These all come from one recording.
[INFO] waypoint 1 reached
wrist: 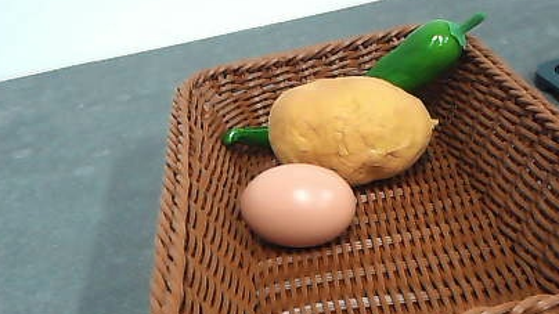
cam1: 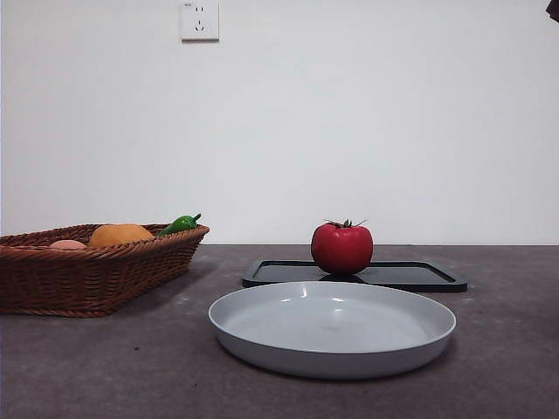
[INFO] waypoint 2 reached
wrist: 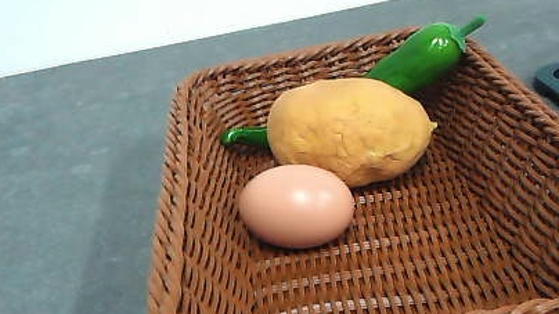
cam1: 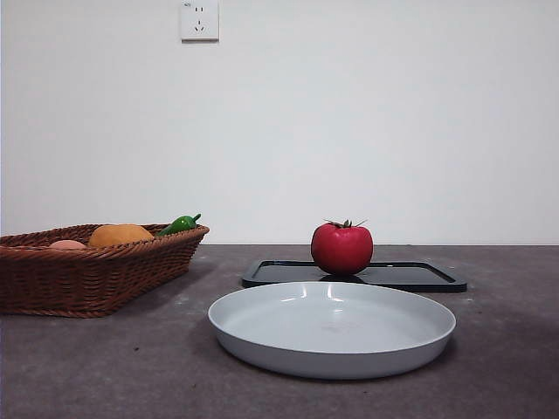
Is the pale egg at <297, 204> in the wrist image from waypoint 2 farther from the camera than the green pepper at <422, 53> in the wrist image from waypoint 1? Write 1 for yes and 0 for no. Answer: 0
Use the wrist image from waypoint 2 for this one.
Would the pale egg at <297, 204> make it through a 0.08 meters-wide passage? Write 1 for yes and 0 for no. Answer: 1
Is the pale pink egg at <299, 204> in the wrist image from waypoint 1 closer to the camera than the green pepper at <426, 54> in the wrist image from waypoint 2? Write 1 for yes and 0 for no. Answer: 1
